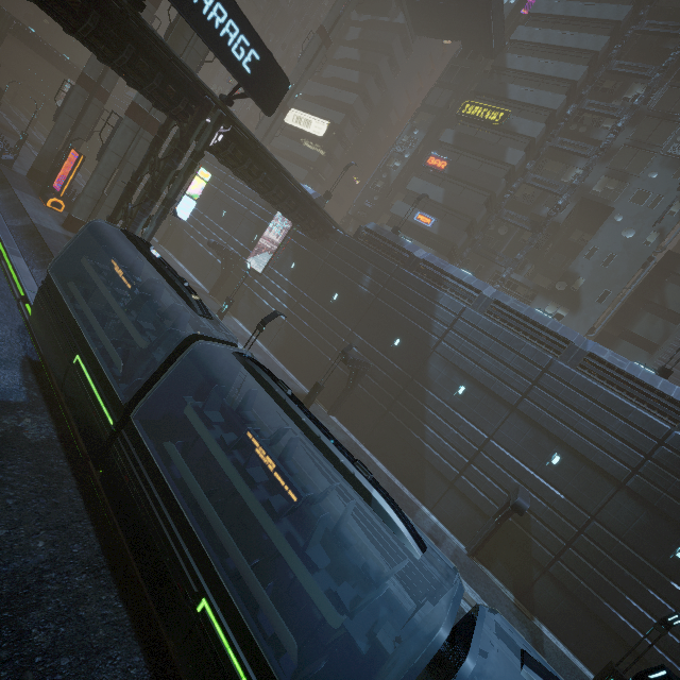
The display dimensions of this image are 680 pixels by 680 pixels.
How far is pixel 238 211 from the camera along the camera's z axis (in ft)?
116

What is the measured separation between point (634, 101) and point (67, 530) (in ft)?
153

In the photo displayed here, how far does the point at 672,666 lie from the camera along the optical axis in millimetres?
15305

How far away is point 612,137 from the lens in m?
29.9

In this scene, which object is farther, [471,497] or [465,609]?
[471,497]

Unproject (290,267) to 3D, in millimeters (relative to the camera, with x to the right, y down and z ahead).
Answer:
(-4450, -6556, 30625)

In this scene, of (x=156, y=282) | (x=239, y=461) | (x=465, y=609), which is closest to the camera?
(x=239, y=461)

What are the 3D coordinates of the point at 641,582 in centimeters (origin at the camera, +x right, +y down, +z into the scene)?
(1447, 1166, 1633)

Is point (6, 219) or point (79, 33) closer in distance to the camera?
point (79, 33)

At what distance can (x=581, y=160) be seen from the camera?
3272cm

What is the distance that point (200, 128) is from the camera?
59.0ft

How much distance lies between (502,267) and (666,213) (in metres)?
13.1

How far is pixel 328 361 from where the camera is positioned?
26766 mm

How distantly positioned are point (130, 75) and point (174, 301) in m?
14.2

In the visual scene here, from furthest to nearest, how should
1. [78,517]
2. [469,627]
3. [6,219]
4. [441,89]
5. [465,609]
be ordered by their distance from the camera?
[441,89]
[6,219]
[465,609]
[78,517]
[469,627]

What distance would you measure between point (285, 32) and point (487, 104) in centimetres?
4738

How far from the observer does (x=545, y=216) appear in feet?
109

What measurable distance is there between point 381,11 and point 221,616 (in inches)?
2451

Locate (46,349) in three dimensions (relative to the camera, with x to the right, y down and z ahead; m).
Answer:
(-10.50, 0.32, 12.15)

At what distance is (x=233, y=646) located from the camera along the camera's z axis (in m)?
6.16

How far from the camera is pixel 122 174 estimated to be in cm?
2486

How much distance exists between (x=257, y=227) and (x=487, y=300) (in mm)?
22742

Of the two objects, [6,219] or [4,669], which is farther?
[6,219]
